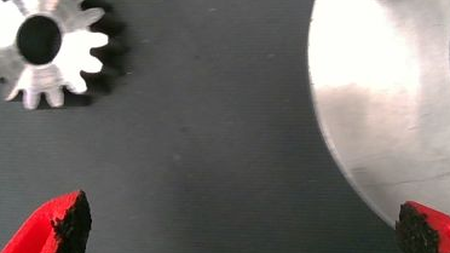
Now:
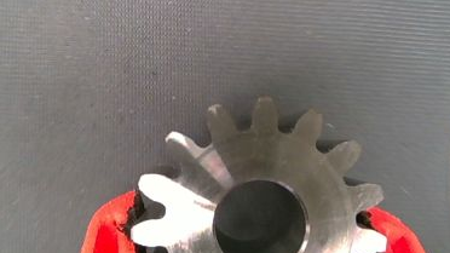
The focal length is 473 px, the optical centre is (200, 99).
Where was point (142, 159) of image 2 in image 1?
hidden
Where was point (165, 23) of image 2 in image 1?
out of view
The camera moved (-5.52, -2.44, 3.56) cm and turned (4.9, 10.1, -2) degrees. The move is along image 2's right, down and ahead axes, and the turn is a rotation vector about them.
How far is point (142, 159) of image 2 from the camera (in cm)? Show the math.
Same point in image 1: hidden, so can't triangulate
Depth: about 11.6 cm
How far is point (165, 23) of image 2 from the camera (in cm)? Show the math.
Same point in image 1: out of view, so can't triangulate
Depth: about 11.9 cm
